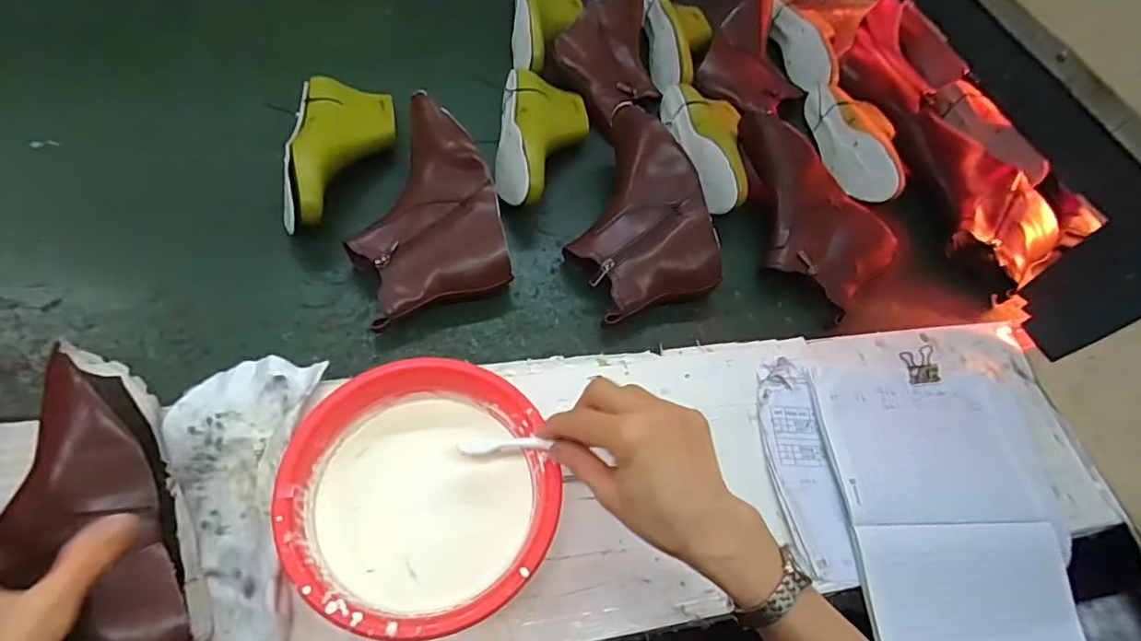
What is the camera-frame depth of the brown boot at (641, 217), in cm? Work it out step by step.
Edges: (617, 108), (680, 299)
Actual size parallel to the image plane ≈ 23.0 cm
Size in pixels = √((680 - 617)² + (299 - 108)²) = 201 px
Focal length ≈ 560 px
Depth = focal length · actual size / size in pixels = 560 · 23.0 / 201 = 64.1 cm
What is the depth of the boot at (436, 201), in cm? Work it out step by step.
Edges: (417, 90), (483, 294)
Actual size parallel to the image plane ≈ 23.5 cm
Size in pixels = √((483 - 417)² + (294 - 90)²) = 214 px
Depth = focal length · actual size / size in pixels = 560 · 23.5 / 214 = 61.5 cm
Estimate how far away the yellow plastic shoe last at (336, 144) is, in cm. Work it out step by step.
Edges: (337, 80), (291, 235)
Actual size parallel to the image plane ≈ 18.6 cm
Size in pixels = √((337 - 291)² + (235 - 80)²) = 162 px
Depth = focal length · actual size / size in pixels = 560 · 18.6 / 162 = 64.3 cm
